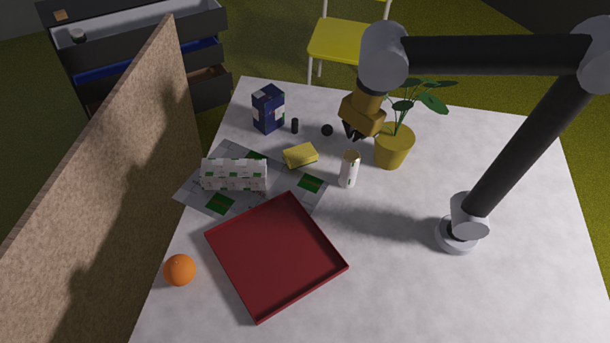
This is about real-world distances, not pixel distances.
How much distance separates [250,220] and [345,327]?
0.398 metres

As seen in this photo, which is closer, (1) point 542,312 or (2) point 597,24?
(2) point 597,24

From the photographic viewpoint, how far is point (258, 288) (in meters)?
1.083

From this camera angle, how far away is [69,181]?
1.051 m

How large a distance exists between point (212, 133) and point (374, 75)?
196.2cm

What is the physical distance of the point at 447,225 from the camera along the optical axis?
118.5 cm

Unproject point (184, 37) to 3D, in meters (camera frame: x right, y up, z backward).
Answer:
(-0.631, 0.702, -2.179)

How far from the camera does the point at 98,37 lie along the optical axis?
2.185 m

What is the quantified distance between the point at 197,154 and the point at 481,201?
1363 millimetres

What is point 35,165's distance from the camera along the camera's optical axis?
2.378m

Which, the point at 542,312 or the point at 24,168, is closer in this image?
the point at 542,312

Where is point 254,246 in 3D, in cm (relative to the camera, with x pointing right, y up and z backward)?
(-14.1, -20.9, -115.9)

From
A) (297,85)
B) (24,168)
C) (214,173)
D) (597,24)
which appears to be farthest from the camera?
(24,168)

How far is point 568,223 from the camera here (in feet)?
4.138

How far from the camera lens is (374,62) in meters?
0.751

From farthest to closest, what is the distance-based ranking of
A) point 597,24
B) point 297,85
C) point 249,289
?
point 297,85 > point 249,289 > point 597,24

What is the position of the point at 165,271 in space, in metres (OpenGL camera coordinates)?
(-0.346, -0.248, -1.036)

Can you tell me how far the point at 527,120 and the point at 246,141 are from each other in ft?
2.821

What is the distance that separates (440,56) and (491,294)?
69.0cm

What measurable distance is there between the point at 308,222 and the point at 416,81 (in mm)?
504

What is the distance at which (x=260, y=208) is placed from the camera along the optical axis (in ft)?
4.069

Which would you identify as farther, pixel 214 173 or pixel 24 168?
pixel 24 168

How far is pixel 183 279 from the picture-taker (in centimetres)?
103.6
